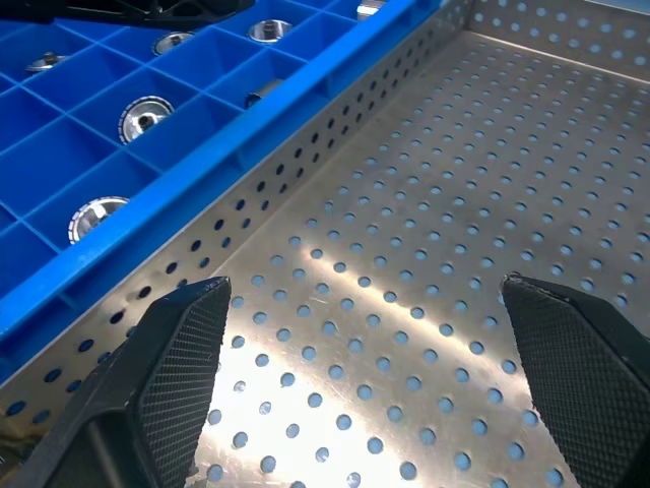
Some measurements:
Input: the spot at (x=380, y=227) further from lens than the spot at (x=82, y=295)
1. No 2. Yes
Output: 2. Yes
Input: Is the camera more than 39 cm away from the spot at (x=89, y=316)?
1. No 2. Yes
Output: 1. No
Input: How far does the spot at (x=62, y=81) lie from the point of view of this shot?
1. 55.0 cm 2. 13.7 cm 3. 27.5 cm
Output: 3. 27.5 cm
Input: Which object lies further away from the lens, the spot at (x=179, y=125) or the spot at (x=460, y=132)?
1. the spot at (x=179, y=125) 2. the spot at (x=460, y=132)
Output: 2. the spot at (x=460, y=132)
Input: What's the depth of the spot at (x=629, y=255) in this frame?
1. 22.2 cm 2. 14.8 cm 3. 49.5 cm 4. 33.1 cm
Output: 1. 22.2 cm
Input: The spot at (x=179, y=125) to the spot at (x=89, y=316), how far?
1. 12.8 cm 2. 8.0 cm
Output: 1. 12.8 cm
